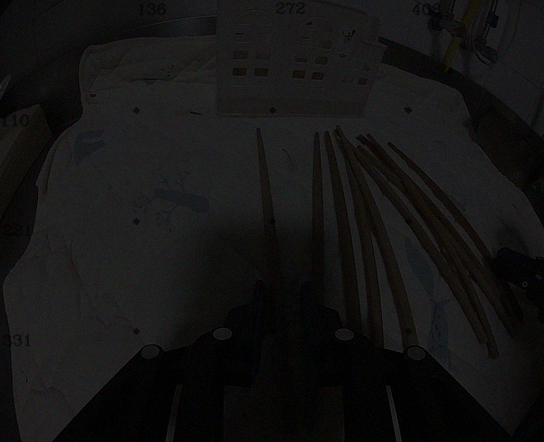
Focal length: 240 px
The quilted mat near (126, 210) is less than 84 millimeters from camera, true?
Nope.
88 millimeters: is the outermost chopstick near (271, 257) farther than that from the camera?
Yep.
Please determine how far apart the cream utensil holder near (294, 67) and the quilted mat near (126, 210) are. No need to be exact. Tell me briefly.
Around 205 millimeters.
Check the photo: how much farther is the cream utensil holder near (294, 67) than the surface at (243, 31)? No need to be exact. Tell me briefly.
Roughly 38 millimeters farther from the camera.
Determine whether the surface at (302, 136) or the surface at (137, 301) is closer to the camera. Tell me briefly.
Looks like the surface at (137, 301).
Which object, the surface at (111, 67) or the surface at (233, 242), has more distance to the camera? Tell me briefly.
The more distant is the surface at (111, 67).
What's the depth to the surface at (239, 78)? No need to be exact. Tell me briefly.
Somewhere near 211 millimeters.
